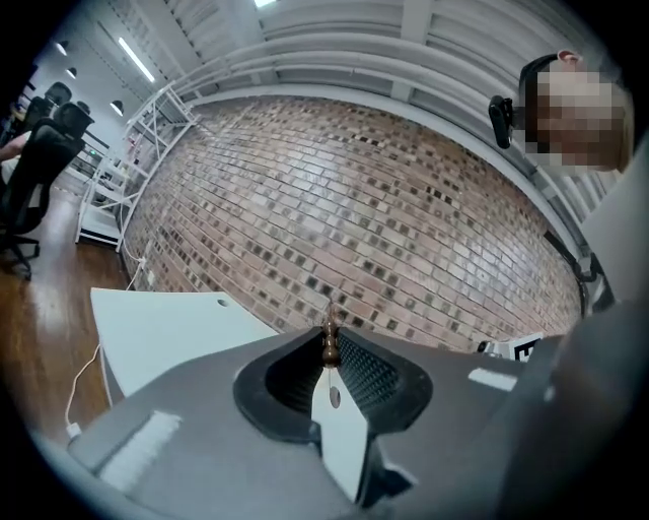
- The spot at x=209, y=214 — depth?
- 82.6 cm
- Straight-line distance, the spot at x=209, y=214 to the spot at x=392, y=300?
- 115.9 cm
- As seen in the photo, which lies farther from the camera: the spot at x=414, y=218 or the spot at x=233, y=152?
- The spot at x=233, y=152
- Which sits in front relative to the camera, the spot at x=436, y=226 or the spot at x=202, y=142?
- The spot at x=436, y=226
